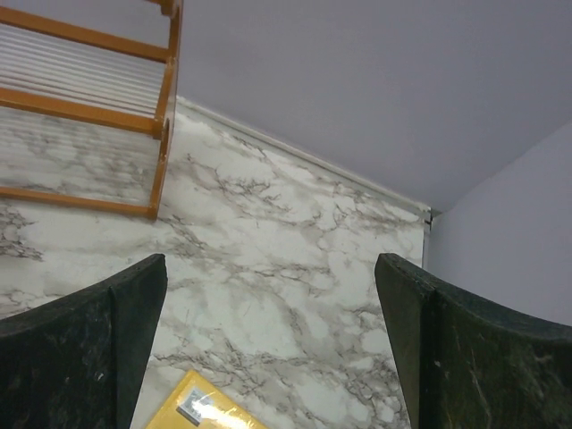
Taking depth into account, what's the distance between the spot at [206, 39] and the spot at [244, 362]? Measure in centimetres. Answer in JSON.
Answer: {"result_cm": 48.5}
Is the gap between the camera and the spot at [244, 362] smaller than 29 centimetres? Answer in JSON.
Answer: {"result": false}
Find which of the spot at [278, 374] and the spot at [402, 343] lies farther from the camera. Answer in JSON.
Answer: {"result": "spot at [278, 374]"}
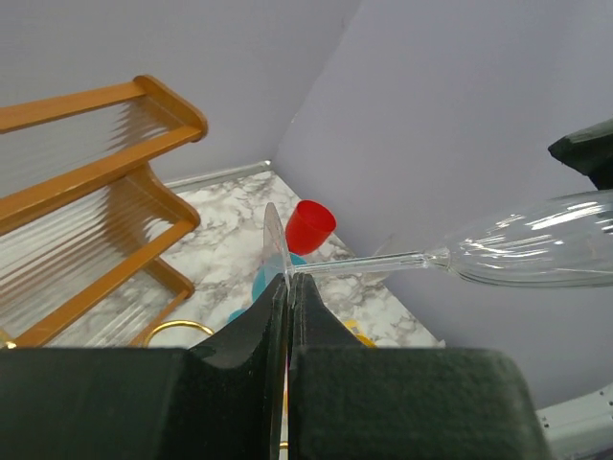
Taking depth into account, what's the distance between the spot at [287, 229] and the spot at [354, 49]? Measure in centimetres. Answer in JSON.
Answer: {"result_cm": 46.5}
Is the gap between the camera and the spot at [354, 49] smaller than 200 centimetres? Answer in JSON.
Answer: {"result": true}
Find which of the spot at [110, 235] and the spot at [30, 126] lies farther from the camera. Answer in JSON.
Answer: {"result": "spot at [110, 235]"}
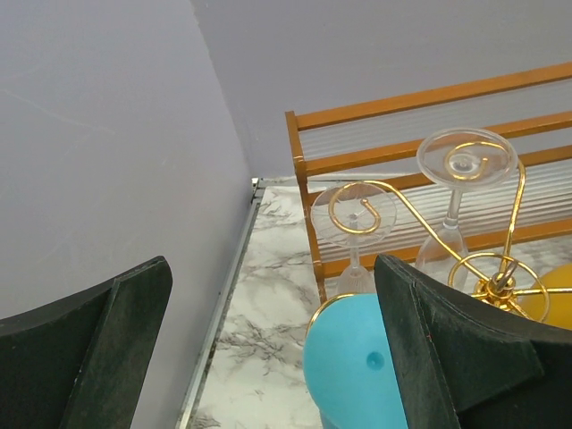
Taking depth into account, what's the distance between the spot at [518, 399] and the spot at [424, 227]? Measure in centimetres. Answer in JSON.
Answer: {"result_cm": 20.5}
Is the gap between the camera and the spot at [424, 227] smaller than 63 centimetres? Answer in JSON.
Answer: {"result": true}
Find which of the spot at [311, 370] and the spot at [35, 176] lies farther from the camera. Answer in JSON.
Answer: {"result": "spot at [35, 176]"}
